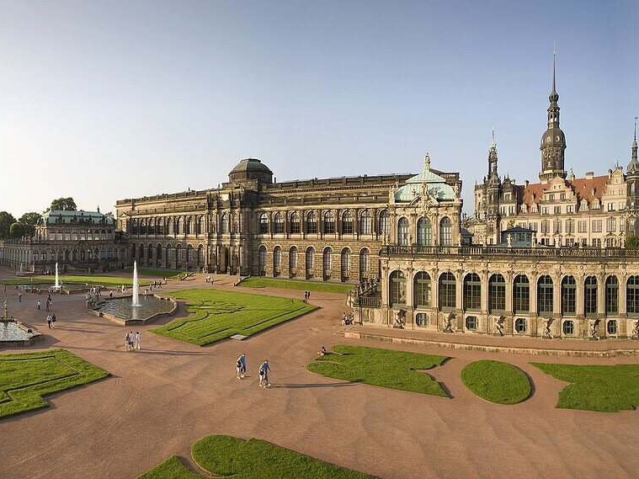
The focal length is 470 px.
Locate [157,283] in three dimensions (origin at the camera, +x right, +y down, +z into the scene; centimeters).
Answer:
(-2749, 743, 7617)

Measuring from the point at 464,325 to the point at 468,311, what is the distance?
4.08 ft

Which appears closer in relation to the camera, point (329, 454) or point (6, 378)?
point (329, 454)

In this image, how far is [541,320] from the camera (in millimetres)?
41496

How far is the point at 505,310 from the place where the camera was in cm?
4208

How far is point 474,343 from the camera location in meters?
39.4

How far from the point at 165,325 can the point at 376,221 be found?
4062cm

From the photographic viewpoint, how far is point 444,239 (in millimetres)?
48136

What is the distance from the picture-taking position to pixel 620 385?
3068 centimetres

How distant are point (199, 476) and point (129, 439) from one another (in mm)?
4967

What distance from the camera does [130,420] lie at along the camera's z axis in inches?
895

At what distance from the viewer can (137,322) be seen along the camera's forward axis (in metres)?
43.8

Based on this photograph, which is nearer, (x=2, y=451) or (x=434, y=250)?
(x=2, y=451)

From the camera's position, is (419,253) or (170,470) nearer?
(170,470)

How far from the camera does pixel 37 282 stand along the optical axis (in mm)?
74976

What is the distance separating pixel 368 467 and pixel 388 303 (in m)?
25.9

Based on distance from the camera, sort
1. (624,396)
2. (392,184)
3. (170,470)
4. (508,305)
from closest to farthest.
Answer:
(170,470), (624,396), (508,305), (392,184)

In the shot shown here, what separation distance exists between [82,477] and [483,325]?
34.2 m

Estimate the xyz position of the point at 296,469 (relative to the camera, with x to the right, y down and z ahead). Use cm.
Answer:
(-96, 933, 1890)

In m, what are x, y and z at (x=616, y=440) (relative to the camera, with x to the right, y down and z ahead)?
(13.89, 9.51, 23.67)

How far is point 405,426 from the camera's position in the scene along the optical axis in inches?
950

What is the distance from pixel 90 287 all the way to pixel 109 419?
51.5 metres

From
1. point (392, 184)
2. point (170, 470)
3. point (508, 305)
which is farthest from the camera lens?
point (392, 184)
